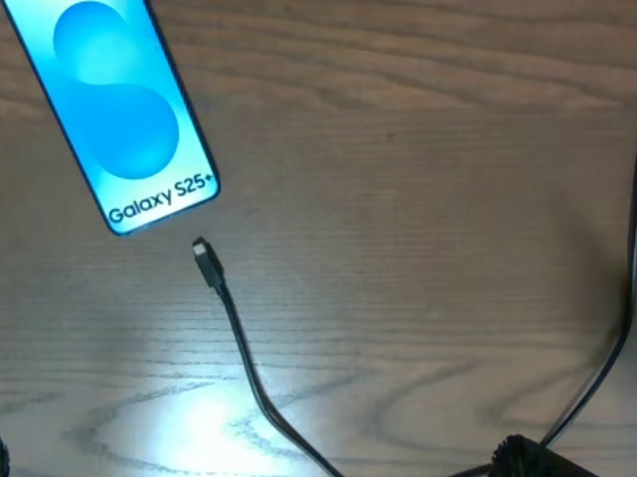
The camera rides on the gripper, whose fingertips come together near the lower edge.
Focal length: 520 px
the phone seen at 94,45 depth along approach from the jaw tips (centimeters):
24.8
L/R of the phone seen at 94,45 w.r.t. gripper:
left
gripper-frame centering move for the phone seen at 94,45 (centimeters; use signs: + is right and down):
-8.6, -6.7
